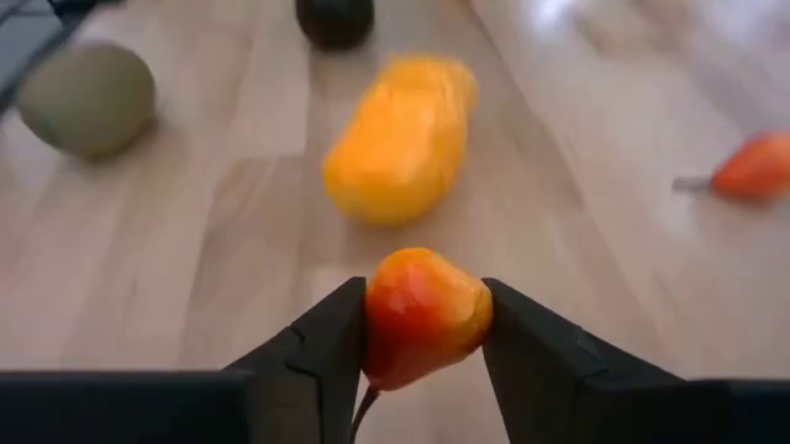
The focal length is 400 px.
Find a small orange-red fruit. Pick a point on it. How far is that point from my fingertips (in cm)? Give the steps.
Where the fingertips would meet: at (431, 293), depth ≈ 10.9 cm
Small orange-red fruit: at (424, 313), depth ≈ 8.3 cm
Ahead = object depth - fingertip depth = 8.3 - 10.9 = -2.6 cm
Right of the fingertips ≈ -0.4 cm
Down from the fingertips ≈ 0.0 cm
Total distance = sqrt(ahead^2 + right^2 + down^2) = sqrt((-2.6)^2 + (-0.4)^2 + 0.0^2) = 2.6 cm
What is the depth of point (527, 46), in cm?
29.9
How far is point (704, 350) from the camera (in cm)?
15.0
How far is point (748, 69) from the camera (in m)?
0.271
